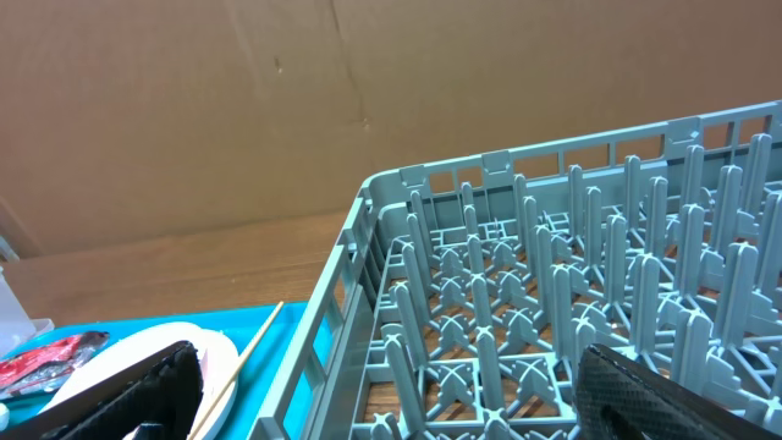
### Of the teal tray at pixel <240, 322> and the chopstick at pixel <240, 364>, which would the gripper's fingertips have to travel farther to reach?
The teal tray.

### To put the grey dish rack at pixel <617, 254> at the teal tray at pixel <240, 322>, which way in the frame must it move? Answer with up or down.
Down.

### which way does the grey dish rack at pixel <617, 254> need to move to get to the chopstick at pixel <240, 364>? left or right?
Left.

